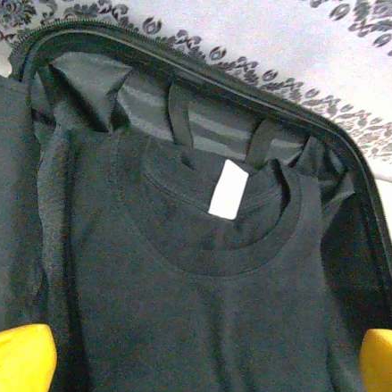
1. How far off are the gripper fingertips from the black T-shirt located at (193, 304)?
16.7cm
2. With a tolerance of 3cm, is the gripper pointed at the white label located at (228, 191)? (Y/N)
N
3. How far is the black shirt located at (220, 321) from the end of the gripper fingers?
17.6cm
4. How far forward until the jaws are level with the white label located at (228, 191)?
20.5cm
